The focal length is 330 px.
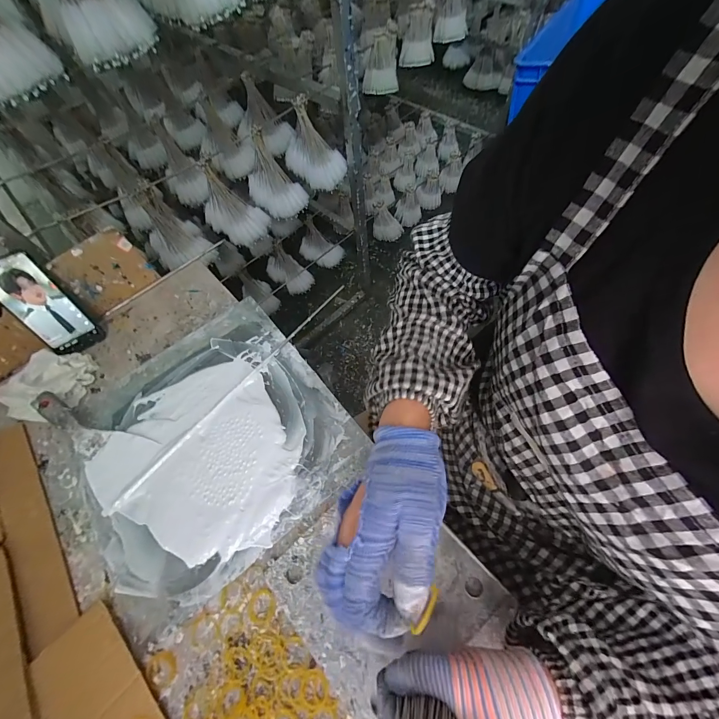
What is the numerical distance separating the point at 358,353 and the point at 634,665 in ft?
3.551

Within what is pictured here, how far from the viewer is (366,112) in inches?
58.76

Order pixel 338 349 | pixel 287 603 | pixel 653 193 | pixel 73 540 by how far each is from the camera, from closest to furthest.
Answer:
pixel 653 193 → pixel 287 603 → pixel 73 540 → pixel 338 349

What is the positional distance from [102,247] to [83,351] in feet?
0.561

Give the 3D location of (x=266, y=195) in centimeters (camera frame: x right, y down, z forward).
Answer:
(-23.9, -42.3, 84.3)

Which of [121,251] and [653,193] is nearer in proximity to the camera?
[653,193]

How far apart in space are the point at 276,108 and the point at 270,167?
0.377 metres

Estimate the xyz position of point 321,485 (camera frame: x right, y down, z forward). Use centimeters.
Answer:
(-4.9, 16.0, 41.4)

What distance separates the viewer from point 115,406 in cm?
48.4

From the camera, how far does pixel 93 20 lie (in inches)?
16.51

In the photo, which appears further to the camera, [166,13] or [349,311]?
[349,311]

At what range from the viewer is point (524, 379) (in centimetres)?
26.3

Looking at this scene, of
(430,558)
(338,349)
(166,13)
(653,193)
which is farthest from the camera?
(338,349)

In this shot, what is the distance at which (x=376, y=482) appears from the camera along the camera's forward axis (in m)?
0.232

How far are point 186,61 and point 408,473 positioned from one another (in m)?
1.461

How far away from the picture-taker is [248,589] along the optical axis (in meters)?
0.374

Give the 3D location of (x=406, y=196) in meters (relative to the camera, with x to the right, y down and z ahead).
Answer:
(0.170, -0.596, 1.190)

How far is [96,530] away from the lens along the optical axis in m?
0.409

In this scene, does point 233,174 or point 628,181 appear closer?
point 628,181

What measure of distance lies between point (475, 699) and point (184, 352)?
0.528 meters

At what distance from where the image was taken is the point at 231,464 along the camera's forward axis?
432 mm

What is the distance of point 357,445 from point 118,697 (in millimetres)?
344

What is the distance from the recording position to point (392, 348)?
0.328 meters
